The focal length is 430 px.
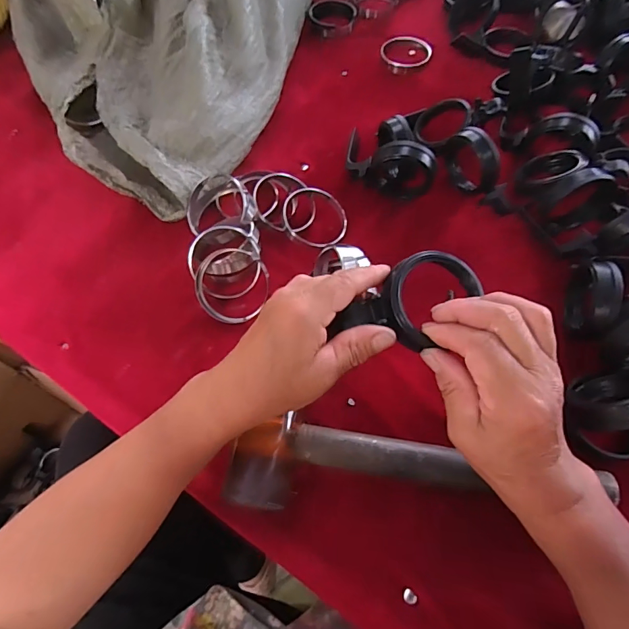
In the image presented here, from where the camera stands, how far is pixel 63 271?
459 millimetres

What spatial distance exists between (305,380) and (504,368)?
11.6 cm

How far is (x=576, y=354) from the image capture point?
38.8 centimetres

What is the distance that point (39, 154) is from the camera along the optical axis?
561 millimetres

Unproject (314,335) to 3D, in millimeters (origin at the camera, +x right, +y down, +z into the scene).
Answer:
(0, 13, 263)

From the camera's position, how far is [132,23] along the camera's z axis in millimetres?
597

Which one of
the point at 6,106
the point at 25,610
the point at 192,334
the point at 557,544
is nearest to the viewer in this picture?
the point at 25,610

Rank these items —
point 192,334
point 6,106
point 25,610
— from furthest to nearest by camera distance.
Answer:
point 6,106
point 192,334
point 25,610

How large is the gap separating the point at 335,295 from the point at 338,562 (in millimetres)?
210

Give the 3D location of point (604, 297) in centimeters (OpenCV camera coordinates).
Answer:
(24.6, -1.5, 36.5)

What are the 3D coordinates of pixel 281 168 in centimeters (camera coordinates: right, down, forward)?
(-4.1, -18.2, 53.0)

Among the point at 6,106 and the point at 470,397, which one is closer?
the point at 470,397

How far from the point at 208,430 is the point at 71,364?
211 mm

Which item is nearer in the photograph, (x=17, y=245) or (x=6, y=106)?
(x=17, y=245)

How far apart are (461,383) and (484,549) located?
0.457ft

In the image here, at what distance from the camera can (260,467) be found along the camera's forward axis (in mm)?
318

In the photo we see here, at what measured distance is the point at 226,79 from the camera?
0.53 m

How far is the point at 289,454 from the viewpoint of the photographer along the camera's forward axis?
323mm

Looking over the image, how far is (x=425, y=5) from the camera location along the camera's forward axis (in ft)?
2.33

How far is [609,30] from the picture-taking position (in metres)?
0.62

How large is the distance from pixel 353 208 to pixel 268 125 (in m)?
0.17

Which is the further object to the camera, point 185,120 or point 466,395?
point 185,120

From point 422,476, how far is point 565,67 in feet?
1.92
